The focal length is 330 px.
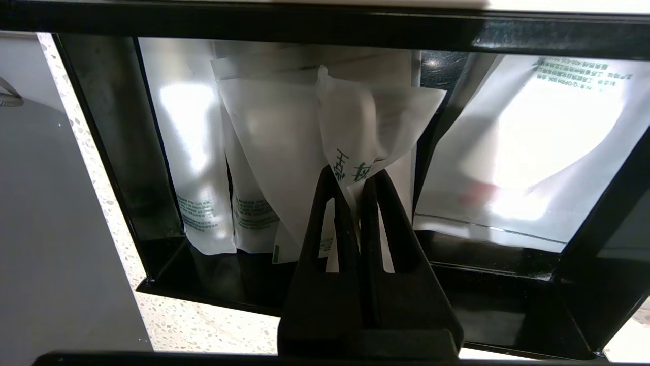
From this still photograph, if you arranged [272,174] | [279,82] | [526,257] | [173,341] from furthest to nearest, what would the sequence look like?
1. [173,341]
2. [526,257]
3. [272,174]
4. [279,82]

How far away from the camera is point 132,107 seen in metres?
0.135

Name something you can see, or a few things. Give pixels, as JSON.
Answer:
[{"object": "translucent packet", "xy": [375, 126]}]

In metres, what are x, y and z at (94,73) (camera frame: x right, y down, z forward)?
(-0.081, -0.040, 0.115)

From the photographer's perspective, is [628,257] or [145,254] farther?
[145,254]

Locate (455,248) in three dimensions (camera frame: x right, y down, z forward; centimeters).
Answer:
(6.5, 3.1, 16.3)

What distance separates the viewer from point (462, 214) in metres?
0.148

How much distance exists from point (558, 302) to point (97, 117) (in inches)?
8.33

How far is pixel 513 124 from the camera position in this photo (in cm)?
11.9

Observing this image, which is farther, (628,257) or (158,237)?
(158,237)

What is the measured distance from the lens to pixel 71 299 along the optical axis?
1.199 metres

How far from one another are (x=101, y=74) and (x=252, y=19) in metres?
0.076

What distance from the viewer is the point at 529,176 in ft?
0.409

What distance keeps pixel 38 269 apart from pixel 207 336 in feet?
4.106

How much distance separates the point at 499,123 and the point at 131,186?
14.8 cm

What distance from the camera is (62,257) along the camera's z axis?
107.5 cm

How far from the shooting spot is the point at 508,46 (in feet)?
0.227

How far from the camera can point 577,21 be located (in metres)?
0.065
